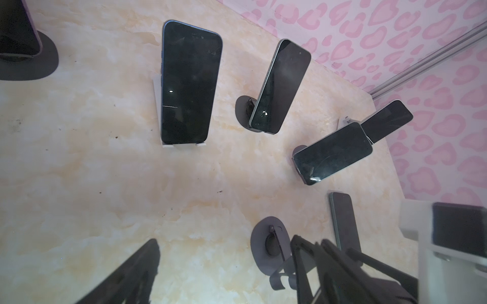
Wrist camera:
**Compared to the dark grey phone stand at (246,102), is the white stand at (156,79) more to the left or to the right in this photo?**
left

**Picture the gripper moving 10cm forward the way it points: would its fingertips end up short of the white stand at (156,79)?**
yes

